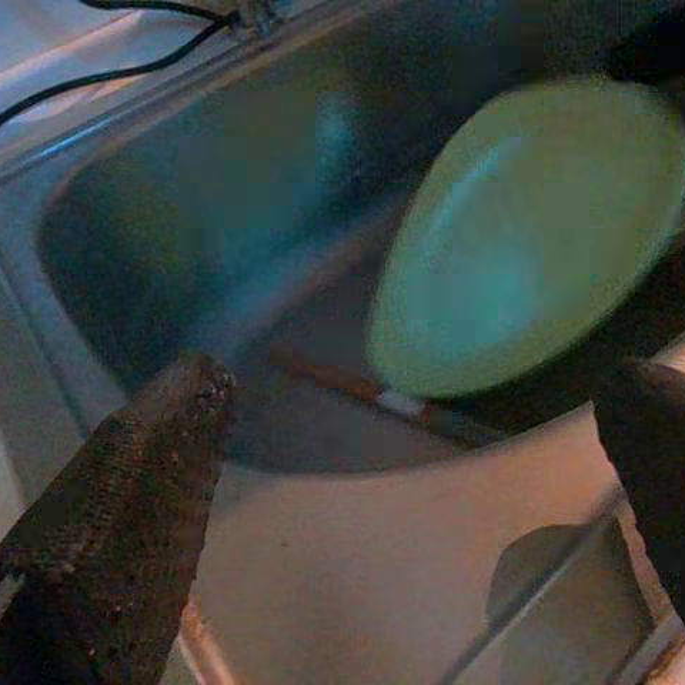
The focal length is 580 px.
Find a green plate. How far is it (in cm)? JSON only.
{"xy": [547, 207], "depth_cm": 35.4}
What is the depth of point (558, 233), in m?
0.341
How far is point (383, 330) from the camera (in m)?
0.416
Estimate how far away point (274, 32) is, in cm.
42.0
